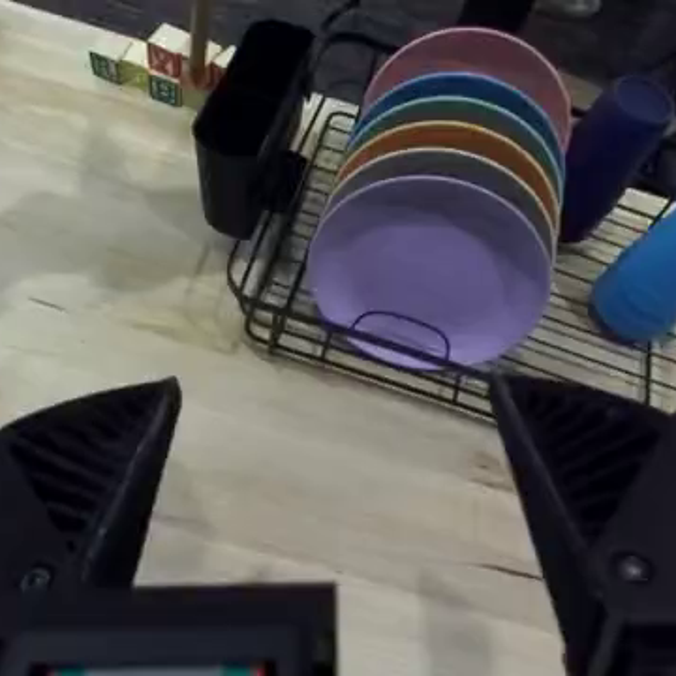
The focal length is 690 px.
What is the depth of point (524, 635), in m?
0.474
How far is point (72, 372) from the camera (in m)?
0.513
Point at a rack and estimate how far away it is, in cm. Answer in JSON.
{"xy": [278, 338], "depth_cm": 55.1}
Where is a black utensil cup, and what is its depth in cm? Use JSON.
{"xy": [243, 122], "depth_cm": 55.5}
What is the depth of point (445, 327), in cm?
53.7
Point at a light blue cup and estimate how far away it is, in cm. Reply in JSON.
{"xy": [675, 254], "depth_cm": 51.6}
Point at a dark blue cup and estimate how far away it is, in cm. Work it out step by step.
Location: (618, 130)
Endpoints: (573, 134), (632, 178)
Size in pixels = √((632 − 573)² + (178 − 134)²) = 74 px
Physical size ≈ 6.1 cm
Depth = focal length × physical size ÷ size in pixels = 690 × 6.1 ÷ 74 = 56.9 cm
